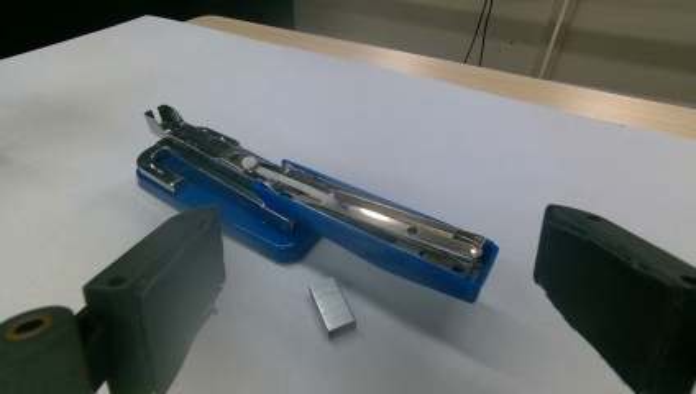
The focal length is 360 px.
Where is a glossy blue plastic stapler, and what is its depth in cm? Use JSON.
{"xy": [286, 206], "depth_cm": 16.7}
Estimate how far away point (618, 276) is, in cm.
6.9
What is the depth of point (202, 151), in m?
0.20
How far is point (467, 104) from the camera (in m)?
0.29
